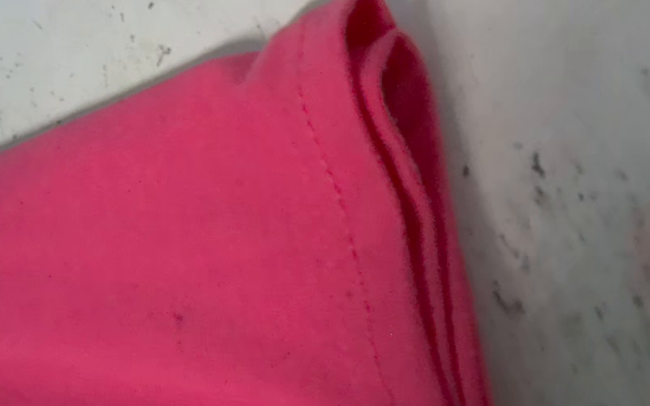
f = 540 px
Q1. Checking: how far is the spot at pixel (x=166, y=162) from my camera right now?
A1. About 14.5 centimetres.

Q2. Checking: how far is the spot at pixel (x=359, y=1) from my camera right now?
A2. About 10.7 centimetres.

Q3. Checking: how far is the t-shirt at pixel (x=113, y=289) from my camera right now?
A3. About 15.9 centimetres.

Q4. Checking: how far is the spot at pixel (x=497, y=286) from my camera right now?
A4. About 10.0 centimetres.

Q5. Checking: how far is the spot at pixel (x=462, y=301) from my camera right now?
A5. About 10.3 centimetres.

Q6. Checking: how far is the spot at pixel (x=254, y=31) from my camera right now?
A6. About 13.3 centimetres.

